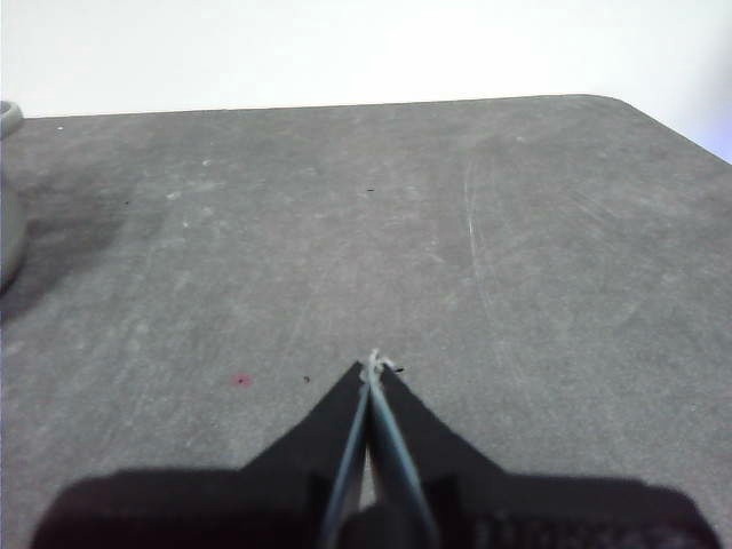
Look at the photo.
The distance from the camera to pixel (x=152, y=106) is 70 cm.
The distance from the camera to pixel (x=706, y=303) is 34 cm.
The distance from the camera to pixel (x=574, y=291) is 35 cm.
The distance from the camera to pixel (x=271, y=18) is 65 cm.
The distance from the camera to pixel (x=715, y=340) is 31 cm.
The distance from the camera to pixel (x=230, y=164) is 55 cm.
